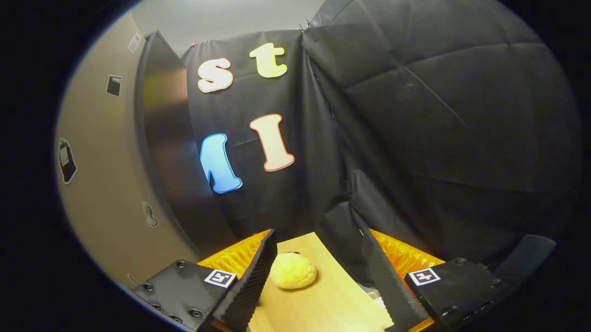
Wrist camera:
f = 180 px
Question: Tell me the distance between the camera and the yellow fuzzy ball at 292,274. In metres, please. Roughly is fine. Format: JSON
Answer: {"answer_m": 0.44}

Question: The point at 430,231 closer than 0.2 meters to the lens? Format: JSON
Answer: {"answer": false}

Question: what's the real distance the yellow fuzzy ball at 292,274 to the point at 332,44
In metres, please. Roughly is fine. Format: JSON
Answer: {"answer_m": 0.99}

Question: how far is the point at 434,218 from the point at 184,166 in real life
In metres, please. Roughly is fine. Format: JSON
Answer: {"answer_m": 0.76}

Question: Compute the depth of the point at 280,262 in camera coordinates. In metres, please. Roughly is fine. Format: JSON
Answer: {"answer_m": 0.50}

